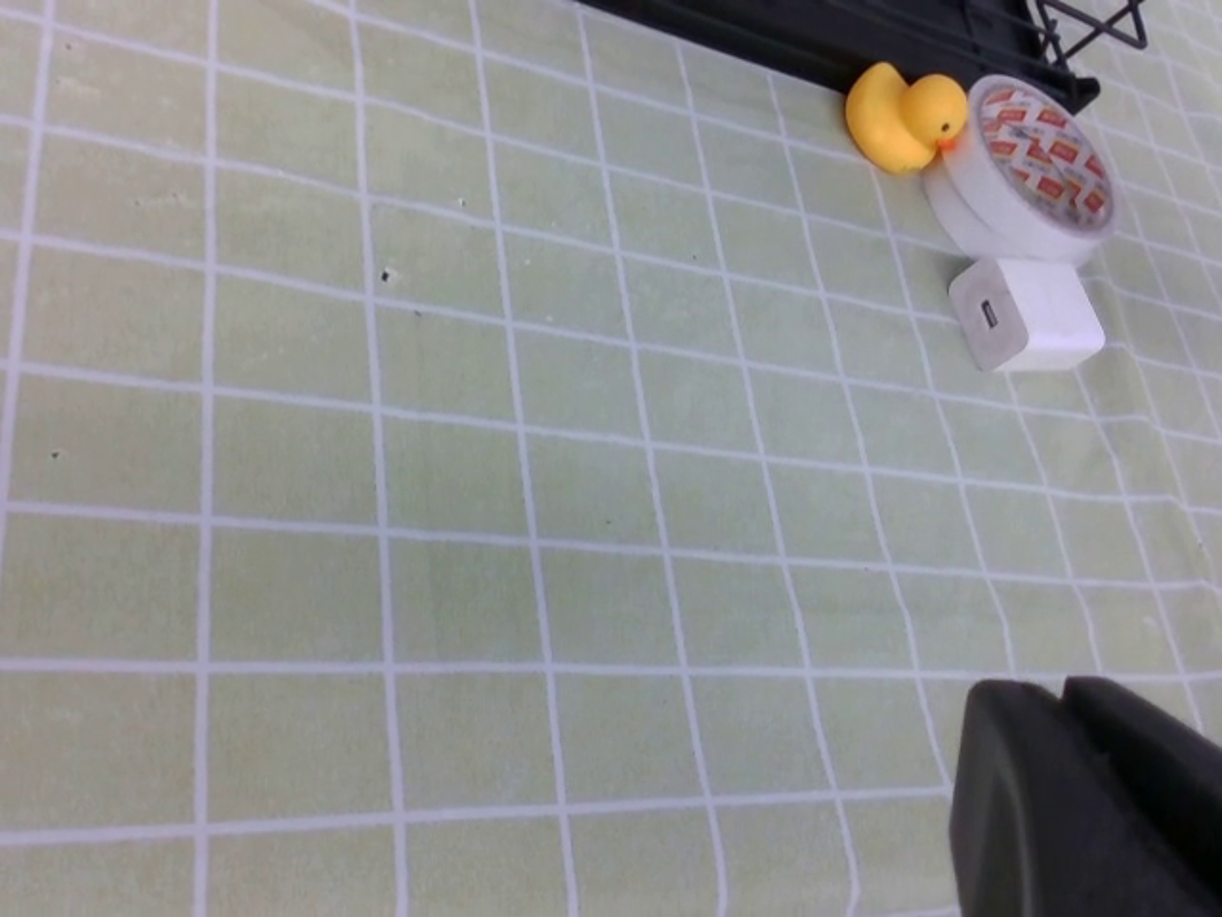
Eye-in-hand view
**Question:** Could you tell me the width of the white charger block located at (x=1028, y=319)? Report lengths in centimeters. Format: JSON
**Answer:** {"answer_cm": 6.1}

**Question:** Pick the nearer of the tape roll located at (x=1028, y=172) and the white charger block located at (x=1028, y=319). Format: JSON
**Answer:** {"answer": "white charger block"}

